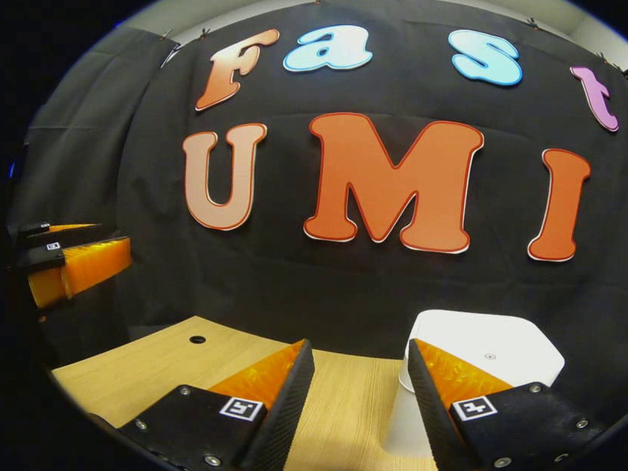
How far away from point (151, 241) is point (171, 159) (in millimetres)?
295

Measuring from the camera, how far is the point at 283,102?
1.525 feet

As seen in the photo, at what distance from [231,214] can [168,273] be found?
0.364 meters

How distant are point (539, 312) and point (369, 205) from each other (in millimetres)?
518

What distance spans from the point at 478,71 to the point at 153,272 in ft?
3.631

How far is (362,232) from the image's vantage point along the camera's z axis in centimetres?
47.1

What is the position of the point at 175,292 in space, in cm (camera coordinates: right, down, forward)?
(-47.8, 20.7, 70.6)

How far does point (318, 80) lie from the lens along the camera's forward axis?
43.4 centimetres

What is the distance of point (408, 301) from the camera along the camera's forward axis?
47.4 centimetres

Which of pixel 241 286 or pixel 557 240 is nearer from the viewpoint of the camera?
pixel 557 240

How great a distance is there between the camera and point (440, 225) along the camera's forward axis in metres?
0.417

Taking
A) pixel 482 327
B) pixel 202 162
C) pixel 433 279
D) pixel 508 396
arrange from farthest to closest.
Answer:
1. pixel 202 162
2. pixel 433 279
3. pixel 482 327
4. pixel 508 396

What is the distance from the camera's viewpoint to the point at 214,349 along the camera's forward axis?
553 mm

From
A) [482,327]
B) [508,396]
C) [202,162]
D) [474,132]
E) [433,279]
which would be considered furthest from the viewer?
[202,162]

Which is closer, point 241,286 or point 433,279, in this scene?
point 433,279

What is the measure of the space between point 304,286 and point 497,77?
2.321 feet

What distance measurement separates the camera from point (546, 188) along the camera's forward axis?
1.043ft

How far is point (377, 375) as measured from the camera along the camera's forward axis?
0.465 meters

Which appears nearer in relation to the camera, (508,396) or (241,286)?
(508,396)

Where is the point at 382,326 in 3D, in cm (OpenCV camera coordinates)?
(14.9, 23.7, 50.6)

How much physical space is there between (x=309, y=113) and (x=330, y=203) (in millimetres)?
223

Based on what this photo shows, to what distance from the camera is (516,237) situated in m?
0.366

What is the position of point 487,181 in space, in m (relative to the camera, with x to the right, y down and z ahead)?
(0.325, -0.122, 0.367)
